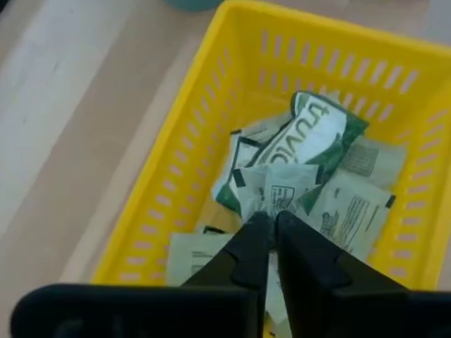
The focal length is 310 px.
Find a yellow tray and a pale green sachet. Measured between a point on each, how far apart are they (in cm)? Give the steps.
Yellow tray: at (275, 51), depth: about 15.2 cm
Pale green sachet: at (374, 159), depth: about 14.5 cm
Difference across the image: about 7.2 cm
Depth difference = 15.2 - 14.5 = 0.7 cm
Straight-line distance = sqrt(difference across the image^2 + depth difference^2) = sqrt(7.2^2 + 0.7^2) = 7.2 cm
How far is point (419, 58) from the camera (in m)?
0.127
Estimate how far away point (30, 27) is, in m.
0.213
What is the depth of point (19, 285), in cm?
16.8
